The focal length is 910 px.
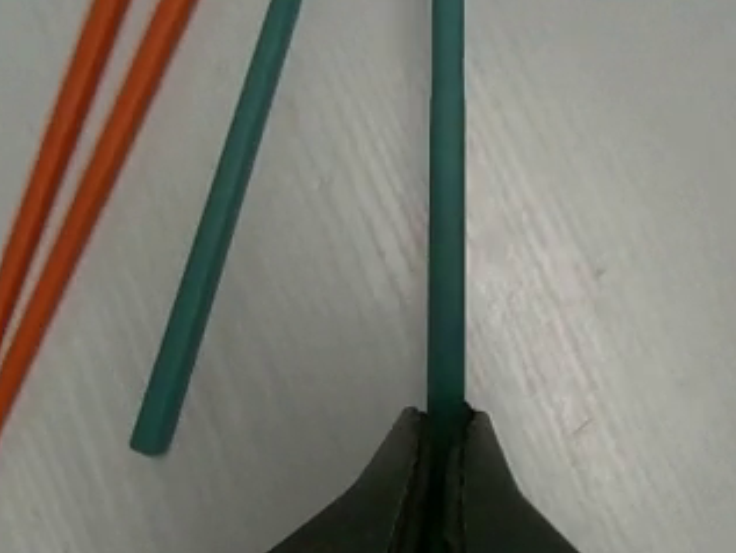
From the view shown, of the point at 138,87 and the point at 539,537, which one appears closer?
the point at 539,537

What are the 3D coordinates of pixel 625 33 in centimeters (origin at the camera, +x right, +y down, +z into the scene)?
(5.8, -5.4, 20.1)

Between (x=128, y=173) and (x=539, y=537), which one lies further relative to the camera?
(x=128, y=173)

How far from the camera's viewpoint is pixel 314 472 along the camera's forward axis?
0.195m

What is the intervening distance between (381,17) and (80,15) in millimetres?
65

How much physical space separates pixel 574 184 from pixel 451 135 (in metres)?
0.029

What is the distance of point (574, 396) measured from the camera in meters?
0.193

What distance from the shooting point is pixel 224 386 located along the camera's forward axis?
19.9cm

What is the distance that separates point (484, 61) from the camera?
0.202 m

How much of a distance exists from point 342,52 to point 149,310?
0.070m

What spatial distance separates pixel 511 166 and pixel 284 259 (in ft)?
0.175

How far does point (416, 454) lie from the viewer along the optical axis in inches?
4.66

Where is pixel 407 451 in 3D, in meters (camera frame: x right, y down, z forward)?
(0.005, 0.023, 0.119)

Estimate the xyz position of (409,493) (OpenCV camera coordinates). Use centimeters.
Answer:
(0.5, 2.5, 10.4)

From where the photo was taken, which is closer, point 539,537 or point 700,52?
point 539,537

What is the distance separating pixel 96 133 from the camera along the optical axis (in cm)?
20.8

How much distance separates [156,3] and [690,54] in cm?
11.8

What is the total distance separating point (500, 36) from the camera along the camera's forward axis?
203 mm

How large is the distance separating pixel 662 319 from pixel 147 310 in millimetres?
111

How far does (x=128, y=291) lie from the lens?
20.3 cm

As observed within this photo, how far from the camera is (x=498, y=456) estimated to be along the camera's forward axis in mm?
117
